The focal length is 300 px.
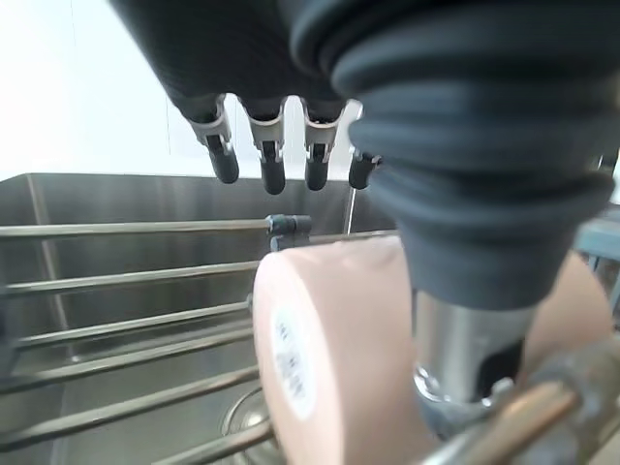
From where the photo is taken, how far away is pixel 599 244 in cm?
18.8

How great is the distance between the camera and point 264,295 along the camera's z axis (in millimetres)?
114

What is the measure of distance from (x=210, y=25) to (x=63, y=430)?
0.172 metres

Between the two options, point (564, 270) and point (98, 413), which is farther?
point (98, 413)

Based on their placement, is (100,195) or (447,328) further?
(100,195)

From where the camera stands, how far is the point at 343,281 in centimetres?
8.6

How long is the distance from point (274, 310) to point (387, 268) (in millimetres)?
42

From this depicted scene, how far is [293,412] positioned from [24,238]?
170 millimetres

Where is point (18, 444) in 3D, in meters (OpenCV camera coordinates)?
(-0.125, 0.083, 0.122)

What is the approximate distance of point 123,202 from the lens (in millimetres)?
312

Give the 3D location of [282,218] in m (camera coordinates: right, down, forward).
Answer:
(-0.025, -0.023, 0.223)

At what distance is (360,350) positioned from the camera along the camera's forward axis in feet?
0.249

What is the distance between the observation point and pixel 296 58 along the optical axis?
0.062m

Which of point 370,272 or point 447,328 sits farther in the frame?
point 370,272

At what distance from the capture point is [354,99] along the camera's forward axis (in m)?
0.063

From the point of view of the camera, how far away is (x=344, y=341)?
76mm

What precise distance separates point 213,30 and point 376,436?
0.332 ft

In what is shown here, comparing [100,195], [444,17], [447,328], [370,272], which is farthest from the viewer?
[100,195]

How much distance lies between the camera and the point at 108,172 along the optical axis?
0.990 feet

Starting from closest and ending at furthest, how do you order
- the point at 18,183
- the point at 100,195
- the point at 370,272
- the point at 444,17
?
the point at 444,17 → the point at 370,272 → the point at 18,183 → the point at 100,195

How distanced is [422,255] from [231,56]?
65 millimetres

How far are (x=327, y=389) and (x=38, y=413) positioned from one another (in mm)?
245

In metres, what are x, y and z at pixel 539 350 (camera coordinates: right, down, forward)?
(0.064, 0.029, 0.085)
